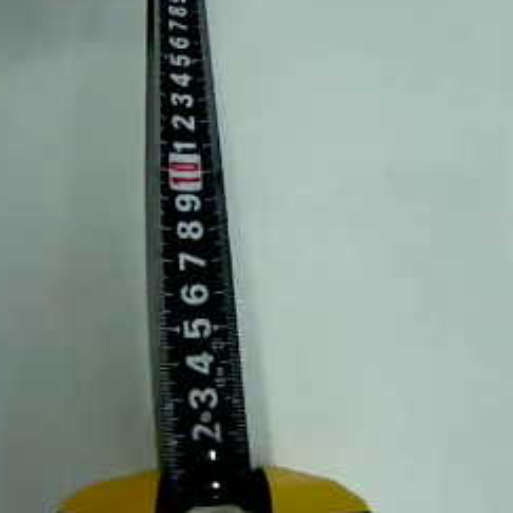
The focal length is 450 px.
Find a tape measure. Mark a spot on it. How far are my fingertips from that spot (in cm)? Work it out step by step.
Where the fingertips would meet: pixel (232, 465), depth ≈ 12.5 cm
Tape measure: pixel (195, 330), depth ≈ 12.2 cm
Forward = object depth - fingertip depth = 12.2 - 12.5 = -0.3 cm
Right of the fingertips ≈ -1.1 cm
Down from the fingertips ≈ -4.3 cm
Straight-line distance = sqrt(forward^2 + right^2 + down^2) = sqrt((-0.3)^2 + (-1.1)^2 + (-4.3)^2) = 4.4 cm
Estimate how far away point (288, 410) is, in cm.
13.3
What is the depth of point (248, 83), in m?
0.165
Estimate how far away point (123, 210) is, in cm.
15.2
